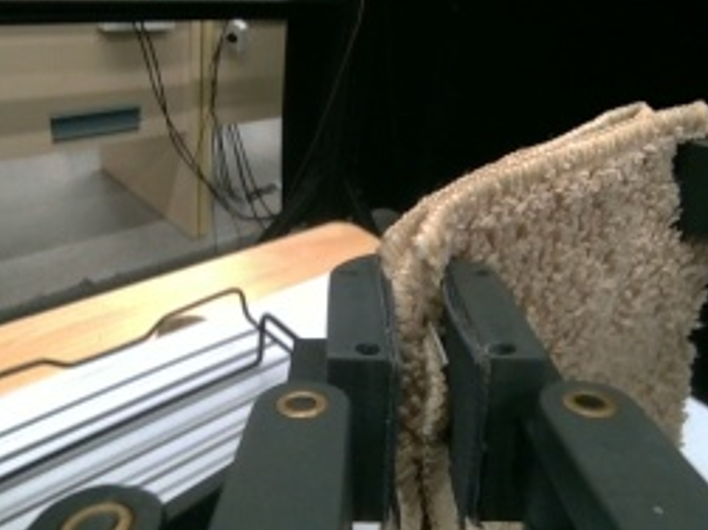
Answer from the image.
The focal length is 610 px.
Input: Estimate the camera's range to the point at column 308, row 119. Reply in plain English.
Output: The distance between the lens and the point at column 308, row 119 is 4.9 ft.
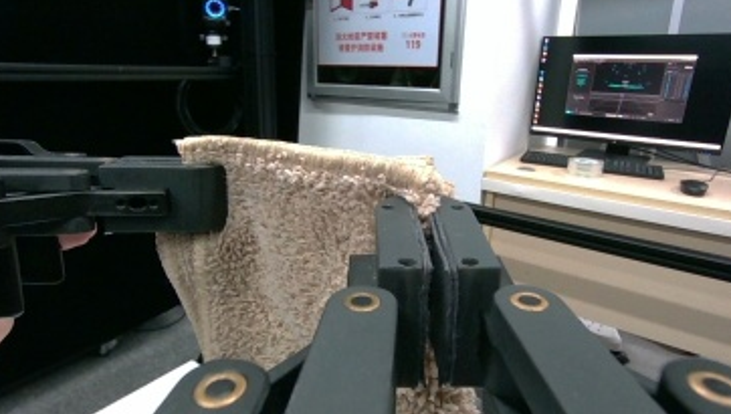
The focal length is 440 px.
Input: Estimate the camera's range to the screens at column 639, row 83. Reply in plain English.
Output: The distance between the lens and the screens at column 639, row 83 is 4.6 ft.
